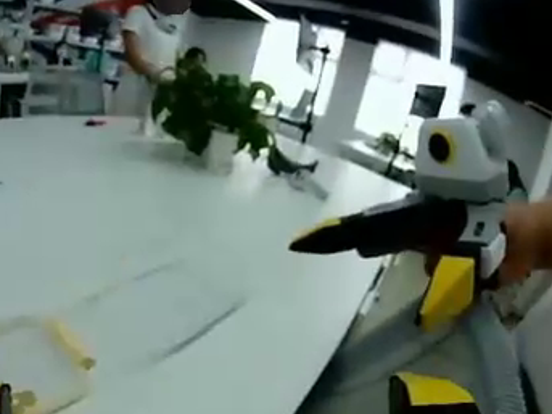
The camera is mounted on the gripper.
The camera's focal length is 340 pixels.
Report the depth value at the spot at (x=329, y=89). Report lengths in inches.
219.7 in.
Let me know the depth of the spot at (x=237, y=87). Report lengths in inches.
35.4 in.
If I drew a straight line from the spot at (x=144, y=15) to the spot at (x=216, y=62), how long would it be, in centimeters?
518.8 cm.
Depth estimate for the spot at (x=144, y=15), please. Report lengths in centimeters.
138.1 cm.
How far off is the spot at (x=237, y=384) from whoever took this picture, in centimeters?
28.7 cm.
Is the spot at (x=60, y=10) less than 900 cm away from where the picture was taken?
Yes.
